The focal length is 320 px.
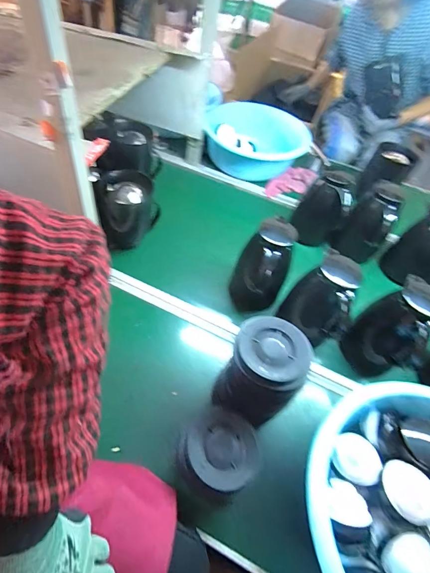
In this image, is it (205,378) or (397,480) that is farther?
(205,378)

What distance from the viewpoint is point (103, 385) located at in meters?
0.644

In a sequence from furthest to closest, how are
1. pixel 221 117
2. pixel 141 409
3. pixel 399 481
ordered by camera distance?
pixel 221 117
pixel 141 409
pixel 399 481

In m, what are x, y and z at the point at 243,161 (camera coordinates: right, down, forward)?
(0.095, -0.438, 1.073)

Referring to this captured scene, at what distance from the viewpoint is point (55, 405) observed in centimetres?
24.3

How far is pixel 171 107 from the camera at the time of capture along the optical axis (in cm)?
92.1

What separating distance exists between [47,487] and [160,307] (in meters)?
0.541

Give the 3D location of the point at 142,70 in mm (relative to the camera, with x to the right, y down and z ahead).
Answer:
(-184, -545, 731)

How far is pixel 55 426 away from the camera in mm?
244

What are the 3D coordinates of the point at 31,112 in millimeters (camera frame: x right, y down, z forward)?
(-379, -359, 587)

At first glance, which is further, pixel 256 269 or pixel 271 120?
pixel 271 120

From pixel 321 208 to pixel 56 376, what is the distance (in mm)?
856

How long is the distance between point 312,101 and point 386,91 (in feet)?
1.618

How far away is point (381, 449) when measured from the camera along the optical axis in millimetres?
580

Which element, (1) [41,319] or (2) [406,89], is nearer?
(1) [41,319]

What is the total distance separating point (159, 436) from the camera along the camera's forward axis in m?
0.604

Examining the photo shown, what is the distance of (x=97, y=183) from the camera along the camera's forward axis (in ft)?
2.269

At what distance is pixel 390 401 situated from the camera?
604mm

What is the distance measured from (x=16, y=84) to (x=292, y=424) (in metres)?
0.954

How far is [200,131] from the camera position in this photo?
0.999m

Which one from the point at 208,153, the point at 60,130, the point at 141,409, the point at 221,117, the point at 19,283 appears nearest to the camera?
the point at 19,283

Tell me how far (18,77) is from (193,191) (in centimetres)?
60.4

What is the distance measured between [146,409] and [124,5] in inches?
56.42
